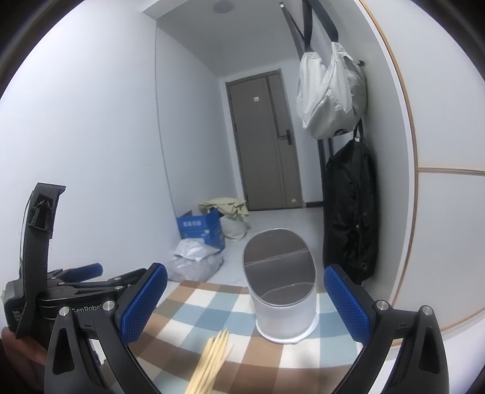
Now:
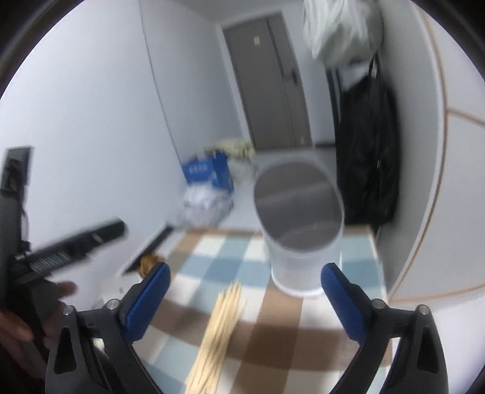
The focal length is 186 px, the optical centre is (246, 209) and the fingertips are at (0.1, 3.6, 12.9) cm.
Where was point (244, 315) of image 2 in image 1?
[231, 357]
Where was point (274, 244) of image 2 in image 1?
[258, 298]
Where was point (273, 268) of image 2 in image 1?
[258, 319]
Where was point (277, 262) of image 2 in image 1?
[261, 314]
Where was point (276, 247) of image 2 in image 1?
[260, 300]
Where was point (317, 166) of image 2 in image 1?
[298, 234]
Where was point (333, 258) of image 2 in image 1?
[309, 309]
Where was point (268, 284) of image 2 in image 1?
[253, 332]
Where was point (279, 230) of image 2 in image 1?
[263, 289]
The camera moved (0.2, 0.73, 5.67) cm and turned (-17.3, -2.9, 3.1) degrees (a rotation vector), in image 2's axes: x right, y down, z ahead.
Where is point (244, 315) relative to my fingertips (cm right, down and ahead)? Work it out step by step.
Match in image 1: (231, 357)
Lens distortion: too large to triangulate
Estimated depth: about 25.1 cm
Right of the camera: about -0.3 cm
Down from the camera: about 16.2 cm
Offset = (right, down, depth) - fingertips = (-0.3, 16.2, 25.1) - (0.1, 3.6, 12.9) = (-0.4, 12.6, 12.2) cm
Between the fingers? no
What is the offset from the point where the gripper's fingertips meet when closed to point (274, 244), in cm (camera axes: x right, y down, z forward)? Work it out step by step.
Match in image 1: (258, 298)
Lens distortion: small
Corrected for the turn = (258, 298) rotated by (17.3, 2.9, -3.1) degrees = (269, 235)
Parallax in y = 235 - 244 = -9 px, too small to triangulate
Estimated depth: about 21.8 cm
Right of the camera = (x - centre x) * depth / focal length = (274 - 246) * 21.8 / 186 = 3.3 cm
Down from the camera = (y - centre y) * depth / focal length = (244 - 209) * 21.8 / 186 = 4.1 cm
Offset = (right, down, depth) - fingertips = (3.3, 4.1, 21.8) - (0.1, 3.6, 12.9) = (3.2, 0.5, 8.9) cm
Between the fingers? no
